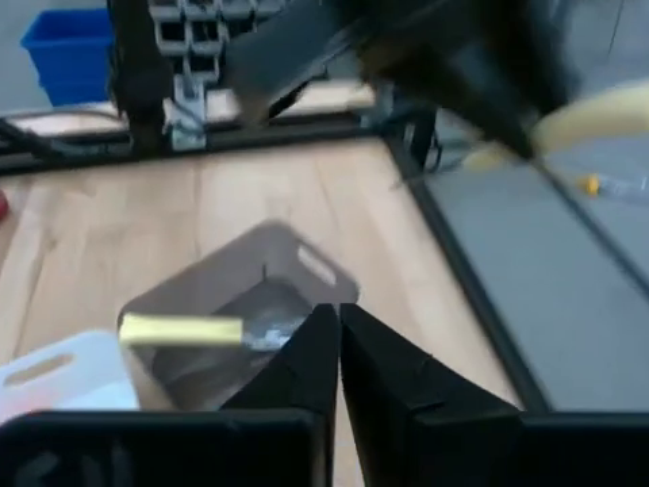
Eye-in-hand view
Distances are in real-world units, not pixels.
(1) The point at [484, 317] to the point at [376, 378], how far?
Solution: 0.439 m
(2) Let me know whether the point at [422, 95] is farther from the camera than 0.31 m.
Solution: no
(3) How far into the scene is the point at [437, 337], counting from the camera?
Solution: 0.472 m
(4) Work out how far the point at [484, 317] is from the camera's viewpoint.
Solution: 0.478 m
